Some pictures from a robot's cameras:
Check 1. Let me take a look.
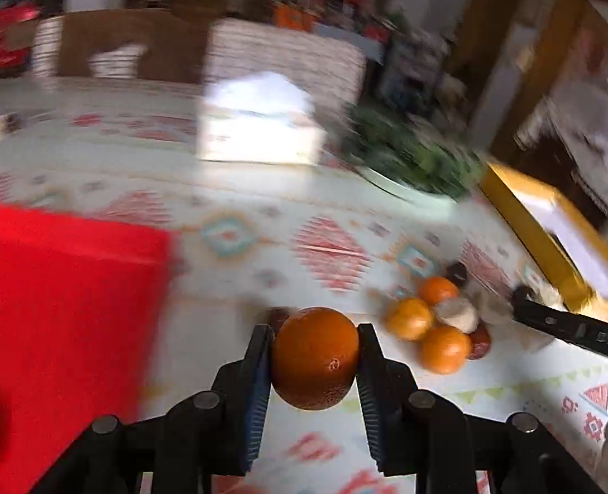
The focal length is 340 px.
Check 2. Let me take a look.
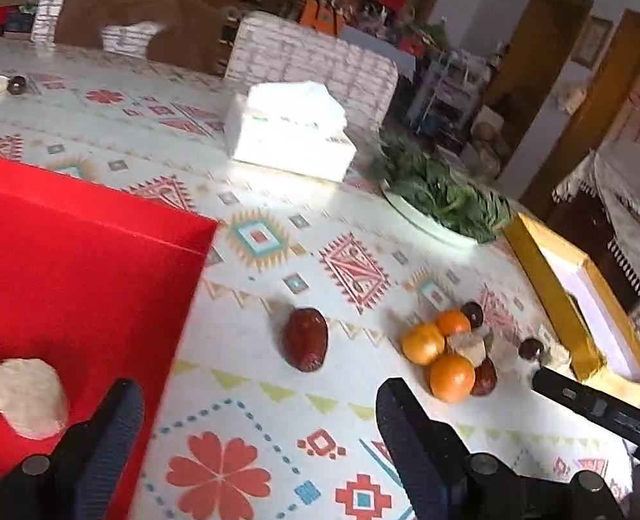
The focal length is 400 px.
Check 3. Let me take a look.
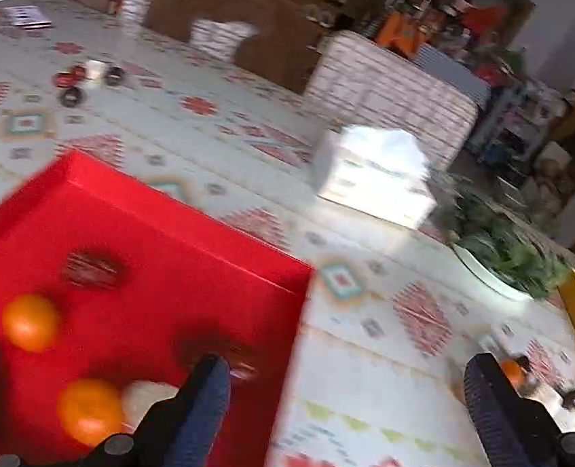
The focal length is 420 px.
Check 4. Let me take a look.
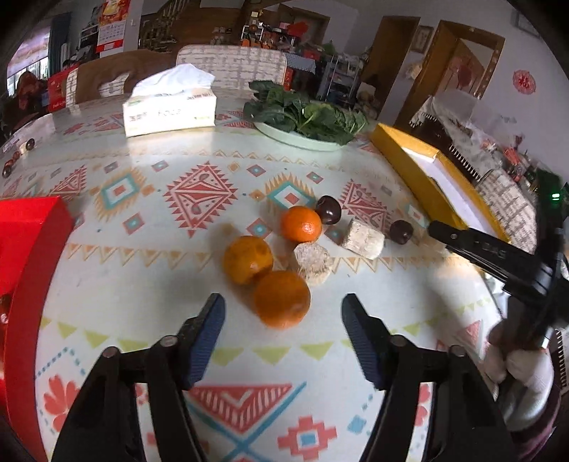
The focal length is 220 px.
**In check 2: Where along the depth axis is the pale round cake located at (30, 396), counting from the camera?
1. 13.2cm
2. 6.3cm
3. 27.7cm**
1

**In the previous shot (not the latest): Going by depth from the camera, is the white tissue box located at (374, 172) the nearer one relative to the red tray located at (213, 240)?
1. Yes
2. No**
2

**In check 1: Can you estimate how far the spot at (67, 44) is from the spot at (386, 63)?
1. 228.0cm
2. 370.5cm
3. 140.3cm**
2

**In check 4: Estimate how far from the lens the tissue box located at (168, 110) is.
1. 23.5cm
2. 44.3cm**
1

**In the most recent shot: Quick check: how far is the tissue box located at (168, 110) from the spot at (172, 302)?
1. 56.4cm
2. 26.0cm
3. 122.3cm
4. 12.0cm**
2

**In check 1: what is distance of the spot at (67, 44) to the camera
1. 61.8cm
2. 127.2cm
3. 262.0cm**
1

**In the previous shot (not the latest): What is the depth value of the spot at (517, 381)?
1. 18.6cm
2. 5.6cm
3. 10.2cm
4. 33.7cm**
4

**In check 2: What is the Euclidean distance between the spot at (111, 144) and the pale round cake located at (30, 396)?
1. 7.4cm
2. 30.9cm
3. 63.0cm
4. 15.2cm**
2

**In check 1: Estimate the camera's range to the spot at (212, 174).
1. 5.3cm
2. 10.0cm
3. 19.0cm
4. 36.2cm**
4

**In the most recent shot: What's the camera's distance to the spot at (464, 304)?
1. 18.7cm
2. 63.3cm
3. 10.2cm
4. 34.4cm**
1

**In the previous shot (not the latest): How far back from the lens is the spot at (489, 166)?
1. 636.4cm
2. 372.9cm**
2

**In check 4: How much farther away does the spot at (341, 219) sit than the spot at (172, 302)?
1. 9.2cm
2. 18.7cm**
1

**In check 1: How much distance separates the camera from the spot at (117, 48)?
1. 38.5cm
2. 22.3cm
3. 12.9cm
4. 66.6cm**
4

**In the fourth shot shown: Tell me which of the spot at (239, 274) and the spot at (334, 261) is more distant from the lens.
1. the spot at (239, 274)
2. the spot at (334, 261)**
2

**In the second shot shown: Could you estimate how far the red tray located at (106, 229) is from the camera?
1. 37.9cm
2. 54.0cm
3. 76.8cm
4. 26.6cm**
4

